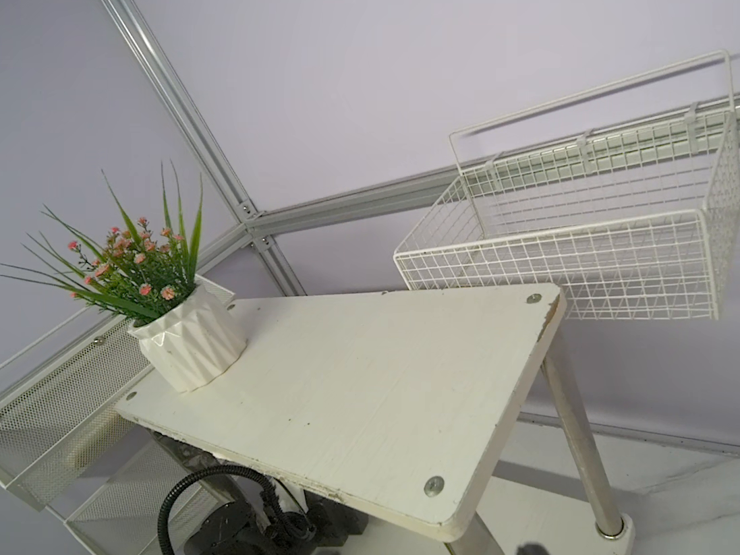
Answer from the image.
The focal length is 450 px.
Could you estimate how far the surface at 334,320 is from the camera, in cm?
~47.7 cm.
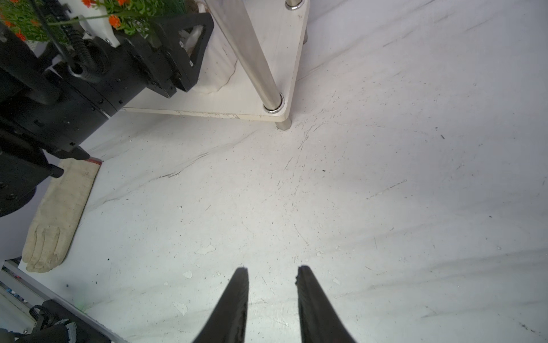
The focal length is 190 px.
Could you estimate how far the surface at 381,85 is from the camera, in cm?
~29.2 cm.
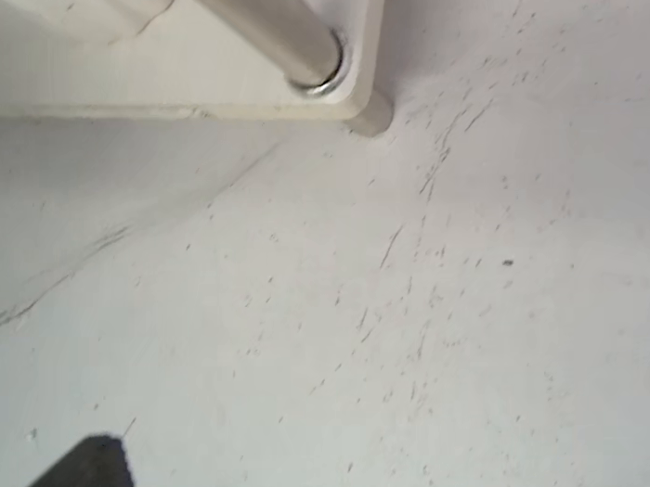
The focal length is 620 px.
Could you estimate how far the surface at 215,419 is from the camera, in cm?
~32.9 cm.
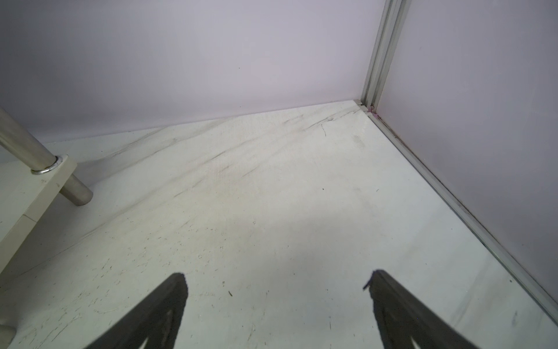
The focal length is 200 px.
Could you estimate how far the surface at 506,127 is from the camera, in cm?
~22.4 cm.
